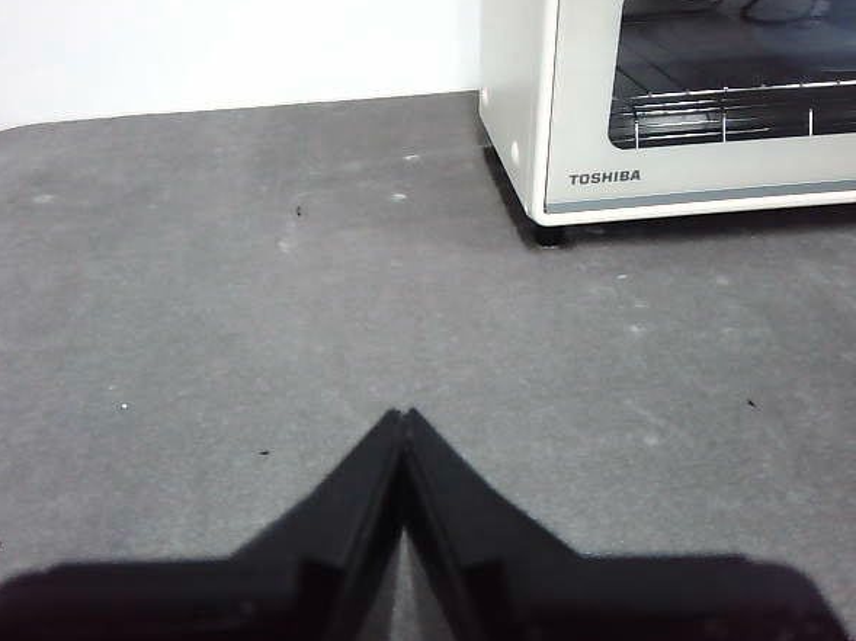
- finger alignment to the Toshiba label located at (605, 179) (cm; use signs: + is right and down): (11.6, -0.1)
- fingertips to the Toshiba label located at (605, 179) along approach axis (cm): 27.7
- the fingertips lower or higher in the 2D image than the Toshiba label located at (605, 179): lower
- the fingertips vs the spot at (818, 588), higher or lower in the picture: higher
